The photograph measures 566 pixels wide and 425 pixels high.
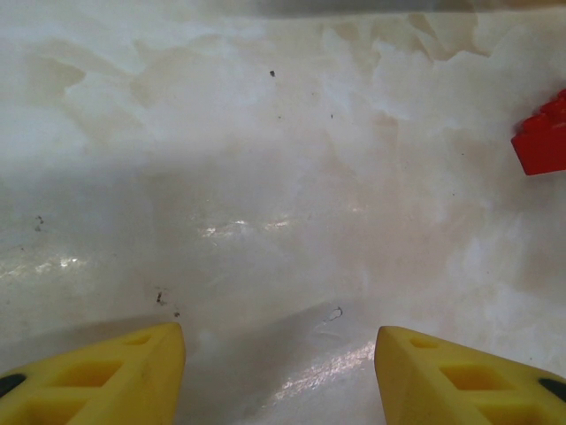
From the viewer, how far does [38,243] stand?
0.089 m

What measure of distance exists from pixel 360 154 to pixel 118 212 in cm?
8.3

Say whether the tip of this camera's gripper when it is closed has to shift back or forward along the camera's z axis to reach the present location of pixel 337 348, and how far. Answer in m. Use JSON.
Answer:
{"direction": "forward", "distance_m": 0.025}

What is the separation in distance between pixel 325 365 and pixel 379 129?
0.087 m

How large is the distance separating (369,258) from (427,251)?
28 mm

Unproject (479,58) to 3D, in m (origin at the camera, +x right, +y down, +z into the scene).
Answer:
(0.090, -0.070, 0.153)

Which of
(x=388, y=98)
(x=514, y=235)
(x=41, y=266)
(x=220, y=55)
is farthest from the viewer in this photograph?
(x=514, y=235)

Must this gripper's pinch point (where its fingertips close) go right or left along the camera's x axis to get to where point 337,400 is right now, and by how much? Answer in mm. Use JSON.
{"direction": "right", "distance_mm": 20}

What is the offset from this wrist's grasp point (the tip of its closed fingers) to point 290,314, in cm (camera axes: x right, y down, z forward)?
(0.4, -0.2, 1.9)

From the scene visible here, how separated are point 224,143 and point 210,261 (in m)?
0.036

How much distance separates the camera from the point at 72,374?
6.9 centimetres

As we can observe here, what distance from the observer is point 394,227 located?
5.14 inches

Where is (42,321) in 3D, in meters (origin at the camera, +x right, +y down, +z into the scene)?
(-0.060, 0.027, 0.088)

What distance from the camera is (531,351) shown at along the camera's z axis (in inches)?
6.08

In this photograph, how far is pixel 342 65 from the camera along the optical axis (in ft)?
0.414

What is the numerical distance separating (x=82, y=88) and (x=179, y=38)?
1.27 inches

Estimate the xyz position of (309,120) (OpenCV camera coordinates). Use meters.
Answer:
(0.011, -0.033, 0.120)

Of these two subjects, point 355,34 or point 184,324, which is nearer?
point 184,324

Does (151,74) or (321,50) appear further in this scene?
(321,50)

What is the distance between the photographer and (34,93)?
9.1 centimetres

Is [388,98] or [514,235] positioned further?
[514,235]

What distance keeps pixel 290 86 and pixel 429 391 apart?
0.317 feet

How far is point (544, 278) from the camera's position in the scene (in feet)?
0.526

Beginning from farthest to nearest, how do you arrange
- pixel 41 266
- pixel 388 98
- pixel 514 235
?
pixel 514 235 > pixel 388 98 > pixel 41 266

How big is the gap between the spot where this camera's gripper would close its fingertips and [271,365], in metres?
0.021

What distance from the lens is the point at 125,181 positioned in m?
0.097

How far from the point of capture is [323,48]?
12.4 cm
